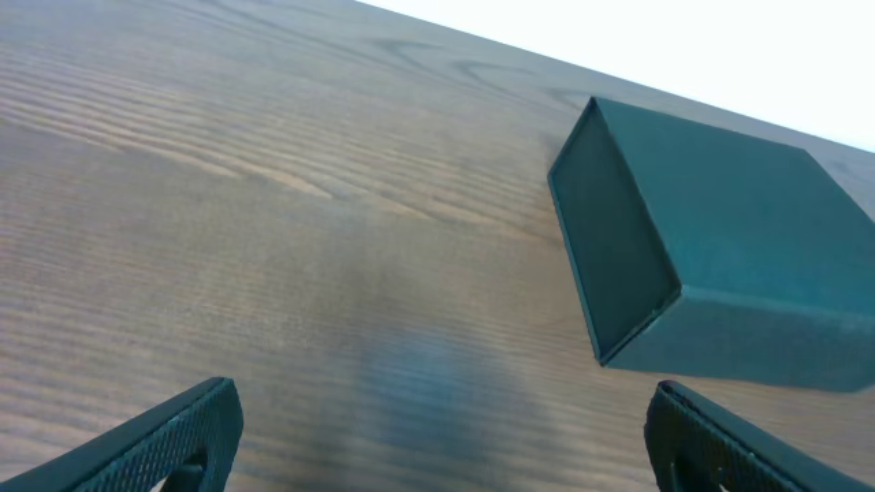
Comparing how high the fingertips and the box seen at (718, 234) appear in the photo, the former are lower.
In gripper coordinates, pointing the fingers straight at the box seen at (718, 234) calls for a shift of 6.3 inches right and 1.3 inches down.
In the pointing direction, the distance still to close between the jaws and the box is 6.3 inches.
